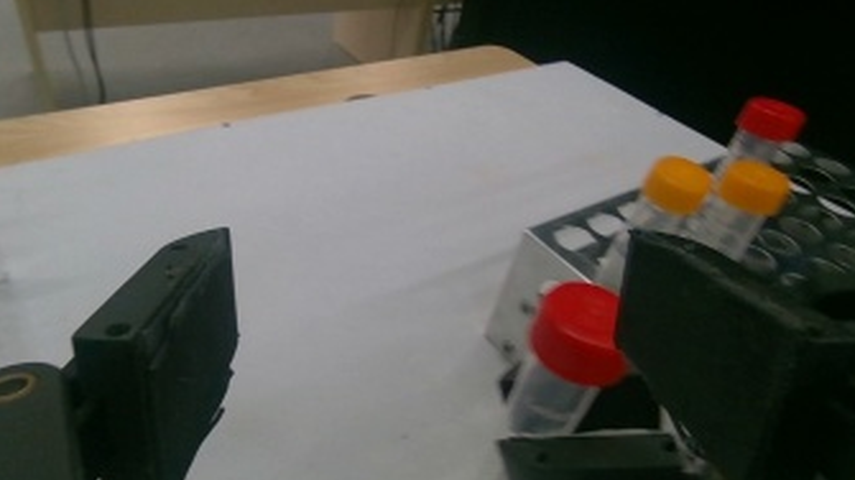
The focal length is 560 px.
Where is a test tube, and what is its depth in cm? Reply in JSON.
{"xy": [726, 223], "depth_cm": 20.3}
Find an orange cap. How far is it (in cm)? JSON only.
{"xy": [675, 187], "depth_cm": 18.9}
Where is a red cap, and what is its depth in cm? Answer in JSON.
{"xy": [769, 118], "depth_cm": 22.4}
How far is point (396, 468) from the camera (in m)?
0.23
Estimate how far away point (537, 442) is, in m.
0.13
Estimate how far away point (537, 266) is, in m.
0.25
